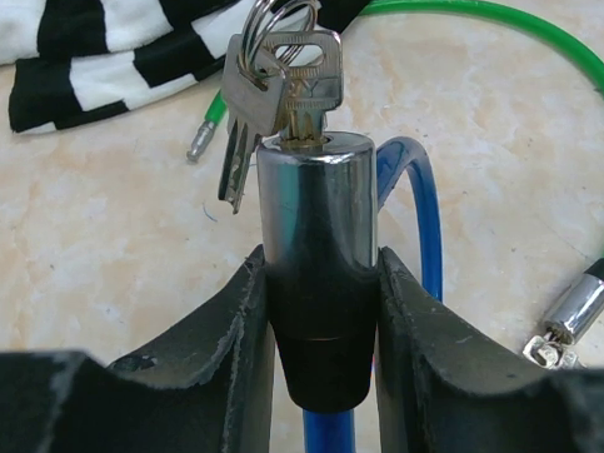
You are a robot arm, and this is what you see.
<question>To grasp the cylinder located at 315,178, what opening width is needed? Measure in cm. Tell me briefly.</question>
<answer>Close to 2.3 centimeters.</answer>
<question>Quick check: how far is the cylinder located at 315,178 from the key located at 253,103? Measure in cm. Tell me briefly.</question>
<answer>It comes to 2.1 centimeters.</answer>
